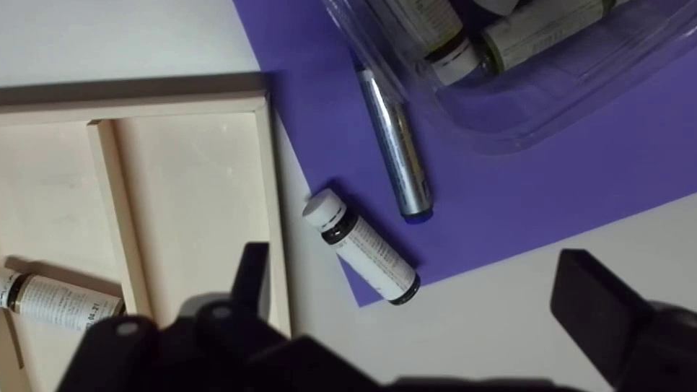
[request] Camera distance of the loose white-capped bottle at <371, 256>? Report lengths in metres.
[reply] 0.292 m
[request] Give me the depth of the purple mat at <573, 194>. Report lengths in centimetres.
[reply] 31.6 cm
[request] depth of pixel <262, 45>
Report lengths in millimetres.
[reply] 268 mm
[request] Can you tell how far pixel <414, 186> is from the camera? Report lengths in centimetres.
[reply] 28.6 cm
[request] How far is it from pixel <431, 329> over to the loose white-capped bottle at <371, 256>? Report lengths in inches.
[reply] 3.4 in
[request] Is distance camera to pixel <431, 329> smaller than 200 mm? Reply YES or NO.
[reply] NO
